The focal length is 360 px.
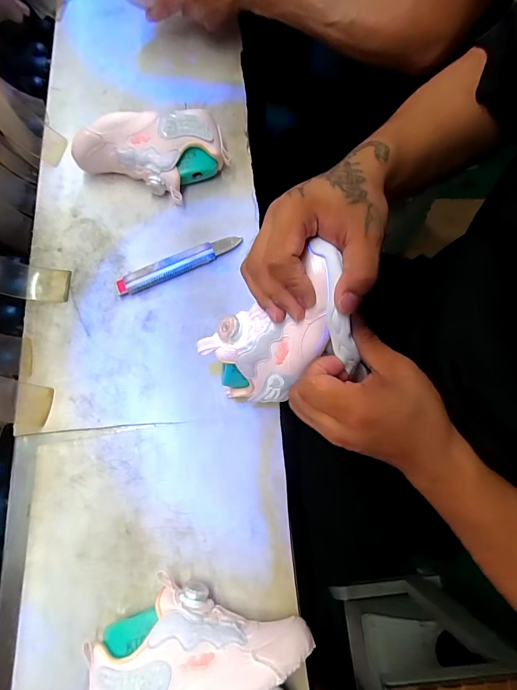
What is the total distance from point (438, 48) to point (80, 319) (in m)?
0.555

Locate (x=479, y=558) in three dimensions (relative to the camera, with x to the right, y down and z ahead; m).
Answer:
(0.177, 0.171, 0.292)

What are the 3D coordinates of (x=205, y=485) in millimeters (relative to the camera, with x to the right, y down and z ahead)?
(-57, 150, 388)

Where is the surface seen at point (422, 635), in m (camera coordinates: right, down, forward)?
(0.351, 0.621, 0.780)

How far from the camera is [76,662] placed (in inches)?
13.44

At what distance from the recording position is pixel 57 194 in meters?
0.490

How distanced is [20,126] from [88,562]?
0.550 meters

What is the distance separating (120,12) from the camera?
589 millimetres

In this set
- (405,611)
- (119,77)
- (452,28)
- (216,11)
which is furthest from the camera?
(405,611)

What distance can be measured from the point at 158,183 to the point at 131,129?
6.4 cm

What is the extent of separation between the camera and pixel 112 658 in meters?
0.303

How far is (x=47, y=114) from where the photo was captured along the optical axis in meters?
0.523

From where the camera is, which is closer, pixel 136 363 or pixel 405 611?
pixel 136 363

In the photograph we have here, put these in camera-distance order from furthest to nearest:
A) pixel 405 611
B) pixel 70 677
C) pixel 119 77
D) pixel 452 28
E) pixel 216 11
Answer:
pixel 405 611 → pixel 119 77 → pixel 216 11 → pixel 452 28 → pixel 70 677

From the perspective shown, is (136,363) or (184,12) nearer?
(136,363)

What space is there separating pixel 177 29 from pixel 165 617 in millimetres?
735

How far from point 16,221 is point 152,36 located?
35.1 centimetres

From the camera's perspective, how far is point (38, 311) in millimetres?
440

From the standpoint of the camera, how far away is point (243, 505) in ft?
1.264

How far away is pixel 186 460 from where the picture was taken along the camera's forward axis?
394mm

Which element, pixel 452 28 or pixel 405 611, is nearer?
pixel 452 28

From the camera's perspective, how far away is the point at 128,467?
1.278ft

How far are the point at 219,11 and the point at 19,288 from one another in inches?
18.03
